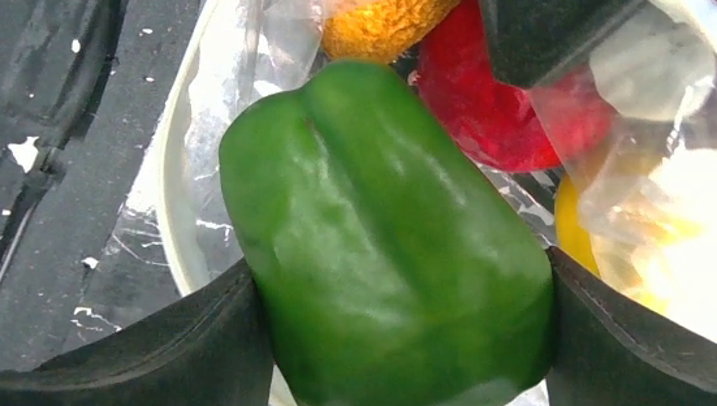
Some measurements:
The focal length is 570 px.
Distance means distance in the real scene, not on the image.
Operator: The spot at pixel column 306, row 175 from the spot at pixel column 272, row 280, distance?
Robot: Going straight from the spot at pixel column 306, row 175 to the spot at pixel column 272, row 280 covers 0.9 inches.
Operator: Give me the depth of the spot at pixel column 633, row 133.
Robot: Seen from the camera, the spot at pixel column 633, row 133 lies at a depth of 5.0 inches.
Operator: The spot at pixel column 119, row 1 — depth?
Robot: The distance between the lens and the spot at pixel column 119, row 1 is 8.8 inches.
